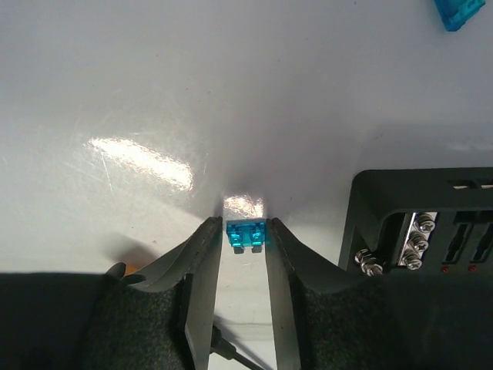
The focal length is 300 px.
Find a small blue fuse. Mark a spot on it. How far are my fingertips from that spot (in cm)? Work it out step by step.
Where the fingertips would meet: pixel (237, 223), depth ≈ 14.9 cm
Small blue fuse: pixel (246, 235), depth ≈ 14.9 cm
Forward = object depth - fingertip depth = 14.9 - 14.9 = 0.0 cm
Right of the fingertips ≈ 0.5 cm
Down from the fingertips ≈ 0.6 cm
Straight-line distance = √(forward² + right² + down²) = √(0.0² + 0.5² + 0.6²) = 0.8 cm
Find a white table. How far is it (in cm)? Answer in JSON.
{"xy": [154, 77], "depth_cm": 11.6}
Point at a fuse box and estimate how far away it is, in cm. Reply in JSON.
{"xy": [420, 223], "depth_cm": 12.0}
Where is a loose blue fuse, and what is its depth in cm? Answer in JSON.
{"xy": [454, 12], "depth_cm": 10.3}
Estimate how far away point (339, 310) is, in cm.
4.3
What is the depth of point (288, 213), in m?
0.149
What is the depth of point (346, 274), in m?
0.078
